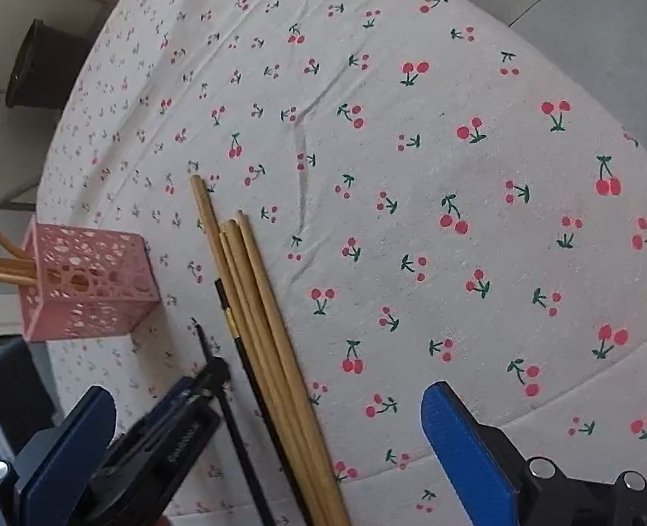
If you measured from the camera, would point column 361, row 60 or point column 142, row 515 be closer? -> Point column 142, row 515
If you measured from the camera, would point column 470, row 153 or point column 77, row 428 be closer? -> Point column 77, row 428
If you measured from the camera, would point column 259, row 234 or point column 193, row 102 be closer? -> Point column 259, row 234
Let me check the distance from point column 62, row 311 to point column 361, row 60. Roughly is fine. -> Approximately 25 centimetres
If I'm looking through this camera, how far away is point column 62, row 311? Roughly is fine. -> Approximately 22 centimetres
Estimate the true distance between point column 77, row 428 and point column 259, row 234. Roughly is fine. -> Approximately 17 centimetres
What's the spatial distance between point column 470, row 153 and point column 193, row 102? Roughly is fine. -> Approximately 22 centimetres
